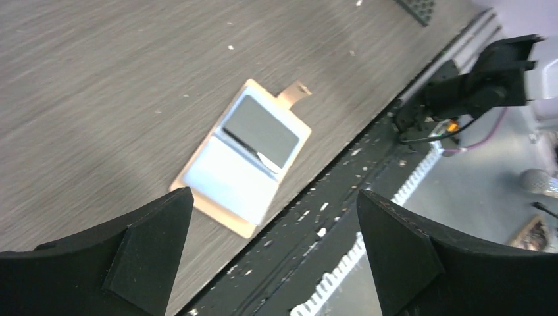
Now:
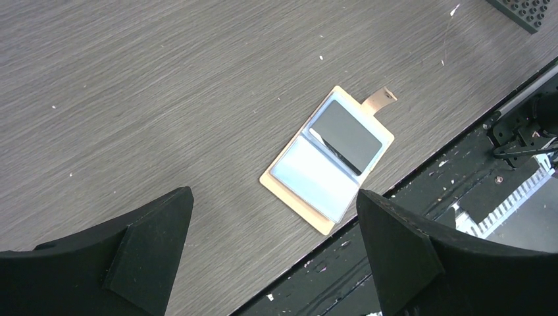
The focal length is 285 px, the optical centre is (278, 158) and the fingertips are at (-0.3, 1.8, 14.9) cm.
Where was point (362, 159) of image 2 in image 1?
[281, 155]
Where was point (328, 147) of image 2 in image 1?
[244, 145]
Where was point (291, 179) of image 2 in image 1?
[205, 185]
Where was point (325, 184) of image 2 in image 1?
[243, 186]
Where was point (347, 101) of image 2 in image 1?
[261, 95]
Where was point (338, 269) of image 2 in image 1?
[263, 269]
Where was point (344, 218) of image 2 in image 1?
[265, 218]
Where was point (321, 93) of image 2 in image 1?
[233, 88]
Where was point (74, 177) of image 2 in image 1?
out of view
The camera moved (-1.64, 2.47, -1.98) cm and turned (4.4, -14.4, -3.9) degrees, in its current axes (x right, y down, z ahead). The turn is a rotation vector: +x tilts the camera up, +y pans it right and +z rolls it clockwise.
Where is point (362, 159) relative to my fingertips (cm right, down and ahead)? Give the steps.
In image 1: (281, 155)
Lens distortion: small
Corrected for the turn = (281, 155) rotated by (-4.4, 14.4, 3.9) degrees = (354, 180)
Disparity in y = 180 - 159 = 21 px
Pixels from centre = 180 - 158 = 22 px
Depth = (focal length * move down - pixels from centre * move ahead) / disparity = (285 * 2.47 - 22 * (-1.98)) / 21 = (703.95 - (-43.56)) / 21 = 747.51 / 21 = 35.6 cm
Right of the camera = (x - centre x) * depth / focal length = (362 - 278) * 35.6 / 285 = 10.5 cm
Down from the camera = (y - centre y) * depth / focal length = (159 - 158) * 35.6 / 285 = 0.1 cm
Offset = (right, down, depth) - fingertips = (10.5, 0.1, 35.6) - (-0.3, 1.8, 14.9) = (10.8, -1.7, 20.7) cm
Between the fingers? no
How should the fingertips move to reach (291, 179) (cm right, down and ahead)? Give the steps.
In image 1: (205, 185)
Lens distortion: small
Corrected for the turn = (205, 185) rotated by (-4.4, 14.4, 3.9) degrees = (275, 204)
Disparity in y = 204 - 179 = 25 px
Pixels from centre = 204 - 158 = 46 px
Depth = (focal length * move down - pixels from centre * move ahead) / disparity = (285 * 2.47 - 46 * (-1.98)) / 25 = (703.95 - (-91.08)) / 25 = 795.03 / 25 = 31.8 cm
Right of the camera = (x - centre x) * depth / focal length = (291 - 278) * 31.8 / 285 = 1.5 cm
Down from the camera = (y - centre y) * depth / focal length = (179 - 158) * 31.8 / 285 = 2.3 cm
Offset = (right, down, depth) - fingertips = (1.5, 2.3, 31.8) - (-0.3, 1.8, 14.9) = (1.8, 0.5, 16.9) cm
Between the fingers? no
